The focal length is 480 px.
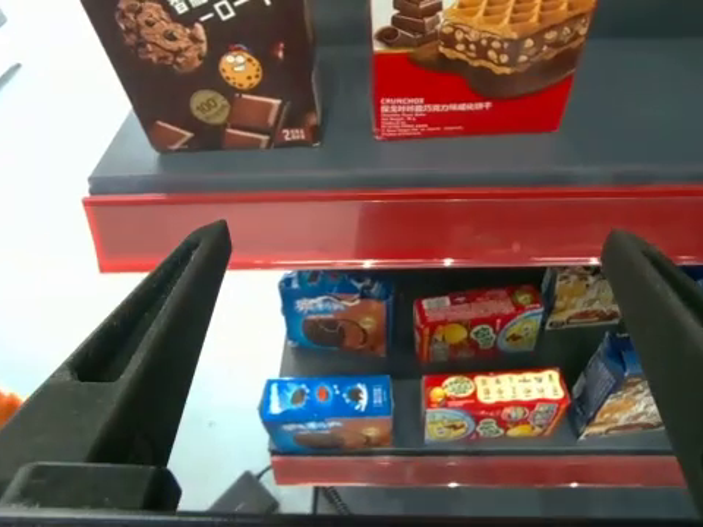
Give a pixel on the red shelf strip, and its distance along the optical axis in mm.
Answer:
(497, 227), 229 mm

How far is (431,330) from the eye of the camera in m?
0.55

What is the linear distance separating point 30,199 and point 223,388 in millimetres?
1171

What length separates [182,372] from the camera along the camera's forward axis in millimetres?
101

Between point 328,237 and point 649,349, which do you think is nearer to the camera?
point 649,349

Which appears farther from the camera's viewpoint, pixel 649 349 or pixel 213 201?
pixel 213 201

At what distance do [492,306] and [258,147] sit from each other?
38.4 cm

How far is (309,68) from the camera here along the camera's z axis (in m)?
0.22

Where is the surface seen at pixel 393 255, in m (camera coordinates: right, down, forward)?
(0.021, -0.004, 0.241)

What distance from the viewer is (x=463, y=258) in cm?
24.0

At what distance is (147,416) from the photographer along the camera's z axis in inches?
3.39

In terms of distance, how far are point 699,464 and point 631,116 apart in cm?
21.7

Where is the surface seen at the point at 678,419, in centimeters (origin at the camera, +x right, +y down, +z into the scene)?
(6.5, 3.1, 9.0)

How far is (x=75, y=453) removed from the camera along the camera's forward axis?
6.9 centimetres

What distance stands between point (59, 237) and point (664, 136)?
72.56 inches

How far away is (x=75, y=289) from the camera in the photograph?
1.54m

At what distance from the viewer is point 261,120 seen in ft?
0.78

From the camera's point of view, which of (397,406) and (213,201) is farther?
(397,406)
